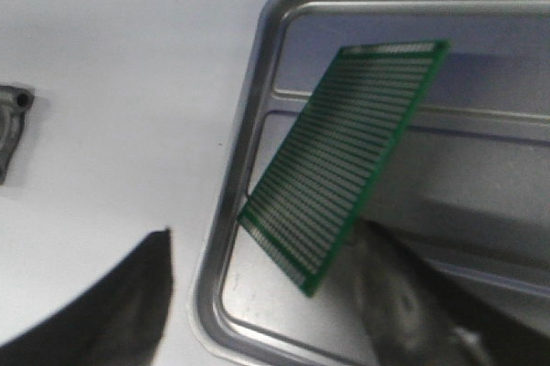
Quick one: lateral offset from the jaws to the shallow grey ribbed metal tray seen at (461, 193)?
a) 0.07 m to the right
b) 0.07 m to the left
Answer: a
Depth estimate for the shallow grey ribbed metal tray seen at (461, 193), please.
a) 0.15 m
b) 0.09 m
Answer: a
